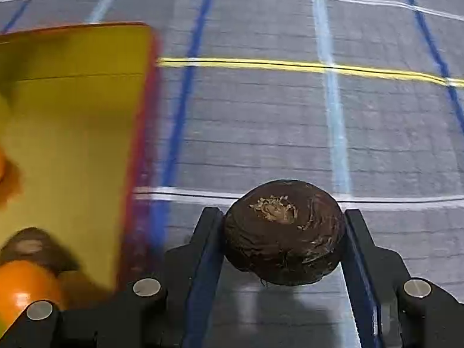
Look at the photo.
### Please tell me the depth of the smooth round orange at (18, 282) as seen from the camera. [mm] No need to be exact.
111 millimeters

### I'd like the distance from the camera to the shrivelled dark-brown fruit at (283, 231). [mm] No need to be exact.
100 millimeters

### Not the length, the width: how wide is the shrivelled dark-brown fruit at (283, 231) in mm? No need to be exact.
35 millimeters

